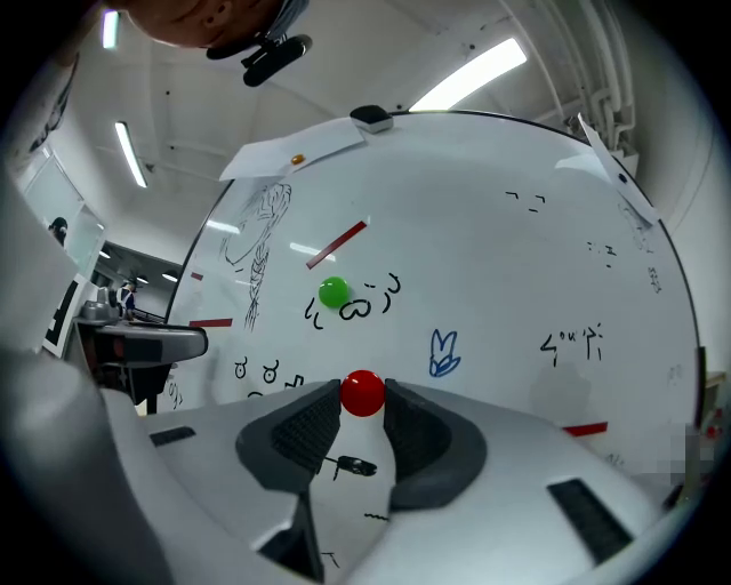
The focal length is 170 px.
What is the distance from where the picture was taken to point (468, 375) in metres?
0.11

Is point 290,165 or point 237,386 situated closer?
point 237,386

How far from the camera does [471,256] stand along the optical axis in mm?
144

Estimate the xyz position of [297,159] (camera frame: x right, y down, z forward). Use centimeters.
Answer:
(-13.6, -27.3, 28.3)

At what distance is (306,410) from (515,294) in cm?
17.5

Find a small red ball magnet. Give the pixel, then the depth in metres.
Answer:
[363, 392], 0.104 metres

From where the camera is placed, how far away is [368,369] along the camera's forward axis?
0.435 feet

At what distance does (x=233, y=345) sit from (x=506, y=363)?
0.28 m

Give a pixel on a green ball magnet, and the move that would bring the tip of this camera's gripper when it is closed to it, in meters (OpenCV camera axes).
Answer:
(332, 294), offset (-0.022, -0.053, 0.048)

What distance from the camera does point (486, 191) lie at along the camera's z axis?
164mm

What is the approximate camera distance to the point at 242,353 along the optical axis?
0.546 ft

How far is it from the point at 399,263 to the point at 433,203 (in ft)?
0.29

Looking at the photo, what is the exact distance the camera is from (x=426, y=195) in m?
0.18

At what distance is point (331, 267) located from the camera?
0.17m

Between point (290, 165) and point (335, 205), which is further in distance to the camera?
point (290, 165)

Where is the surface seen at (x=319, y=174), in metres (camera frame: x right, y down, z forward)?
(-0.076, -0.201, 0.250)

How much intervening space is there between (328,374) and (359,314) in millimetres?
58

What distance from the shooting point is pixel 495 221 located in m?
0.15

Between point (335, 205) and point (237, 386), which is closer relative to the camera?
point (237, 386)
